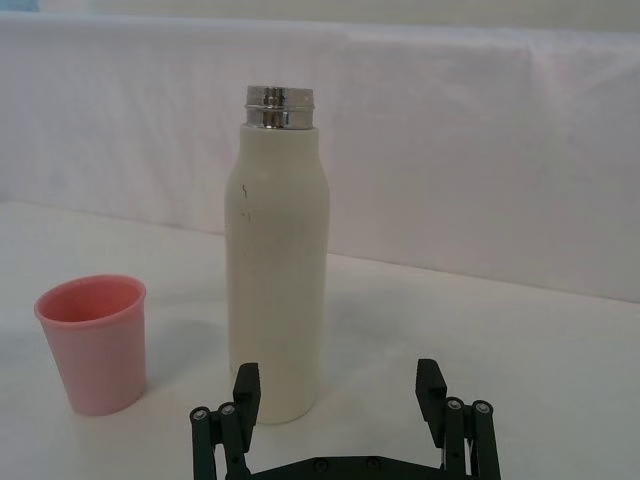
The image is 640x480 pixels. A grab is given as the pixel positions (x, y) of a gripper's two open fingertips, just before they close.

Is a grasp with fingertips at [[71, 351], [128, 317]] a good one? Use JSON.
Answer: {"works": false, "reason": "too_narrow"}

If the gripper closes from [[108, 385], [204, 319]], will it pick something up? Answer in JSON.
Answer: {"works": false, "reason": "slips"}

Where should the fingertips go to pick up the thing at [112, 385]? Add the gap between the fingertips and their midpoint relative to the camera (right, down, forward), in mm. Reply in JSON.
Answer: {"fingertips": [[23, 350], [164, 317]], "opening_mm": 89, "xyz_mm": [-160, 62, 280]}

